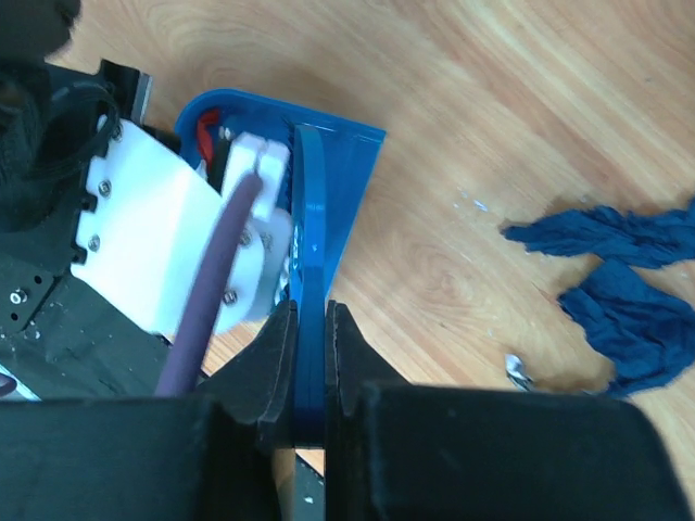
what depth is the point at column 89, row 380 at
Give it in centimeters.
around 33.6 centimeters
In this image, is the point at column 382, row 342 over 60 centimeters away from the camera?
no
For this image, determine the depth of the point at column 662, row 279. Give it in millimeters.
around 272 millimeters
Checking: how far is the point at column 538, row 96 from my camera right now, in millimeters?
around 253 millimeters
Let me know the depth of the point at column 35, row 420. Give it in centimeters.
around 3.2 centimeters
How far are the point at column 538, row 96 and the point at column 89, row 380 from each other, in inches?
around 14.0 inches
